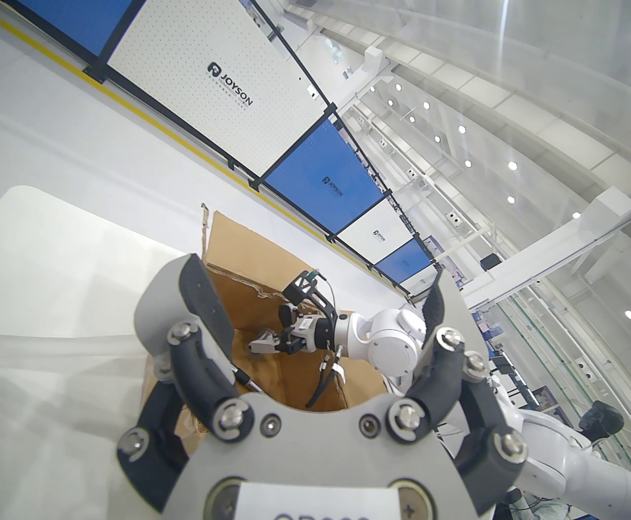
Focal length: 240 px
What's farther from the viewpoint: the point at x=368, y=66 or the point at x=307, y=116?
the point at x=368, y=66
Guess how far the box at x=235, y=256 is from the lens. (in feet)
about 1.4 feet
